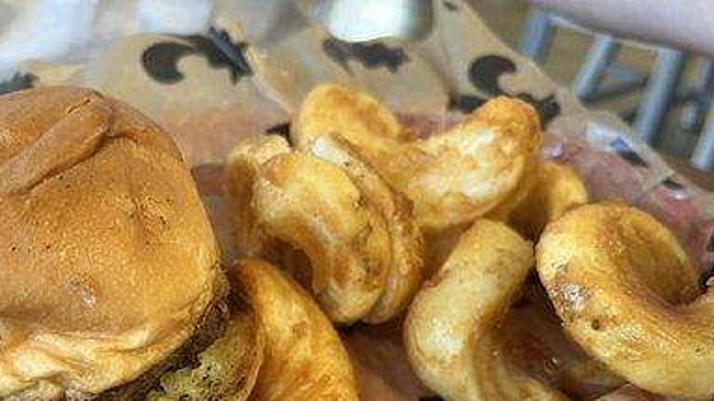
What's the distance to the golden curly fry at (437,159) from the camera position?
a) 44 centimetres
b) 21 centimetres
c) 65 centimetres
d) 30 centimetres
a
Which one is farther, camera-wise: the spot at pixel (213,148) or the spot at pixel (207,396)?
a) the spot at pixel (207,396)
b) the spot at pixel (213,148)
b
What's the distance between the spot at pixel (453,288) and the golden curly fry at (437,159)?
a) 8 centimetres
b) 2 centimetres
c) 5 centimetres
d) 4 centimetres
c
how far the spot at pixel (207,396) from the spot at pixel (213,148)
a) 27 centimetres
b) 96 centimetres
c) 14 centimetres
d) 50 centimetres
c
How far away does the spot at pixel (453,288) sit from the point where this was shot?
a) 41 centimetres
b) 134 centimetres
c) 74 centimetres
a
